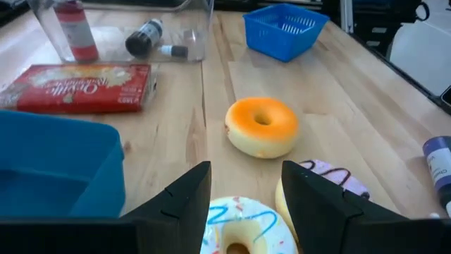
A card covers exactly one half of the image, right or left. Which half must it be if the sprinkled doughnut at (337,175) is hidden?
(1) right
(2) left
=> 1
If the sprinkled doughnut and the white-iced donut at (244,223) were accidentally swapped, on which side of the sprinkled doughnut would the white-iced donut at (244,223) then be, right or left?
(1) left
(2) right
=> 2
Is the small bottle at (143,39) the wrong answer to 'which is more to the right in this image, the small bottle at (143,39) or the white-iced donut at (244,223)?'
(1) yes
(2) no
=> 1
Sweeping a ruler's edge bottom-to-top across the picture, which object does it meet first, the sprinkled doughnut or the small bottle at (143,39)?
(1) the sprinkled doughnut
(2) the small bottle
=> 1
